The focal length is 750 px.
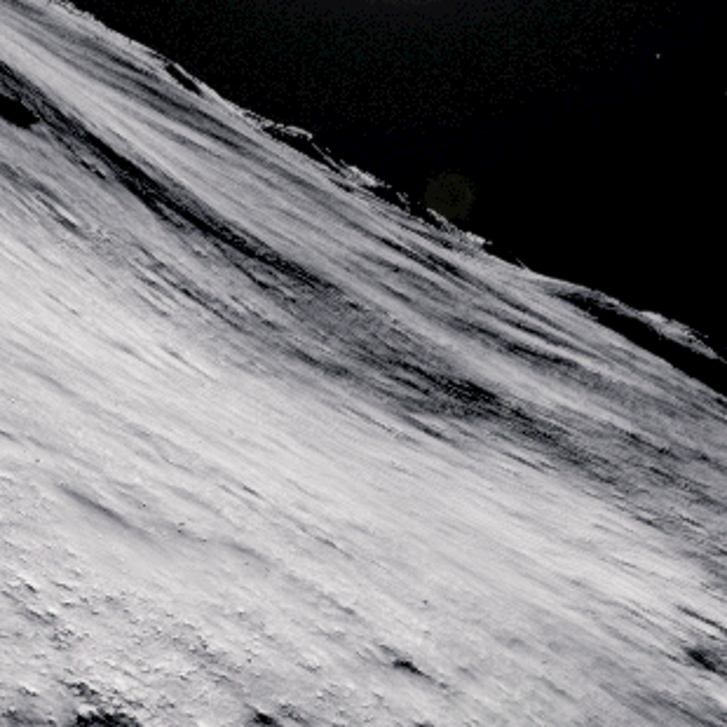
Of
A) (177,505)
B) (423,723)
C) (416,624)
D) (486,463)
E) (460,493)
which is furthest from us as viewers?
(486,463)

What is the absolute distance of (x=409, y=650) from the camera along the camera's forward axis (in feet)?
28.9

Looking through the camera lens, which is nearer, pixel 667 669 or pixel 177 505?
pixel 177 505

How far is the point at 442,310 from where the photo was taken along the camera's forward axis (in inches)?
2790

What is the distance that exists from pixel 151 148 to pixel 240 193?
12103 mm

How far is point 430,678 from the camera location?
27.8 ft

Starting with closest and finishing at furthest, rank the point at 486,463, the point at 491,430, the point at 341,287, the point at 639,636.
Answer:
the point at 639,636 → the point at 486,463 → the point at 491,430 → the point at 341,287

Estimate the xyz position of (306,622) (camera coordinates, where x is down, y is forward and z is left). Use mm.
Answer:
(2606, 7903, 528)

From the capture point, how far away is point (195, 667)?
5916 millimetres

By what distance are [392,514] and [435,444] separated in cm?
1476

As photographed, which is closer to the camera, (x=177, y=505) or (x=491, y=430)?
(x=177, y=505)

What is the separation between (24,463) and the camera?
25.2ft

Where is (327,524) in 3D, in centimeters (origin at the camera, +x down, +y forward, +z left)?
(253, 1226, 50)

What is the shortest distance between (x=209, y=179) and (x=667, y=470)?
42.5 metres

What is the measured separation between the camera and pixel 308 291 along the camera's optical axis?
45305 mm

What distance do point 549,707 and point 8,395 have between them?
7856 mm

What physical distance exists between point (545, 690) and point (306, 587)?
4.13 metres

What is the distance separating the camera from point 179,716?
528 cm

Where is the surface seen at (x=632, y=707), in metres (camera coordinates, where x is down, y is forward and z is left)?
(5.71, 12.34, -4.51)

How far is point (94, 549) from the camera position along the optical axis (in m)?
6.77

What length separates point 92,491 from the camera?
26.3ft

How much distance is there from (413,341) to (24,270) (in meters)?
32.5

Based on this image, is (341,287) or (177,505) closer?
(177,505)
